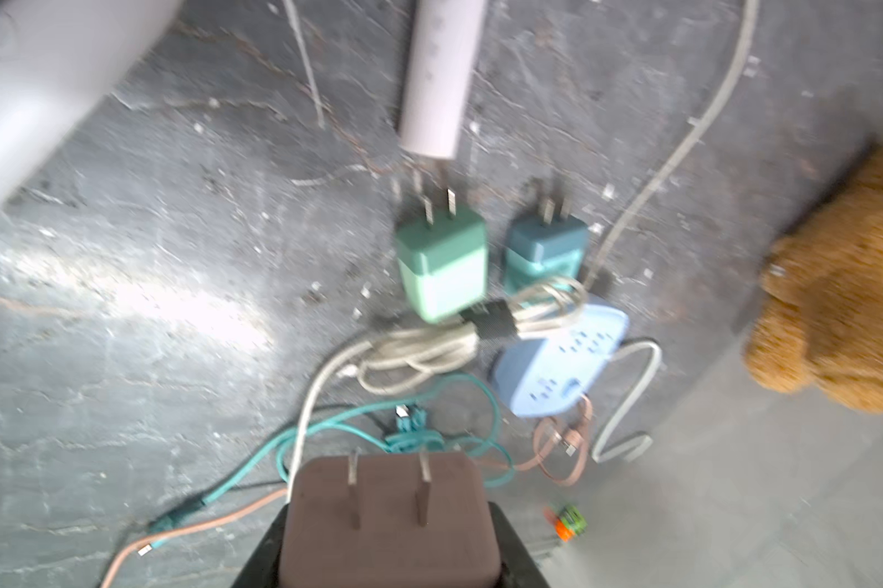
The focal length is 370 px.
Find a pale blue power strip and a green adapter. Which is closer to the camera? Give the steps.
Pale blue power strip: pixel (546, 372), depth ≈ 27.3 cm
Green adapter: pixel (443, 247), depth ≈ 17.5 cm
Compare the depths: 17.5 < 27.3
Answer: green adapter
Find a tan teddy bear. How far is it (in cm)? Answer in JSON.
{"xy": [827, 338], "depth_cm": 37.0}
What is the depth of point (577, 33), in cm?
18.0
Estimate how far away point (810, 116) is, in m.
0.32
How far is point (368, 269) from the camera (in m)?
0.19
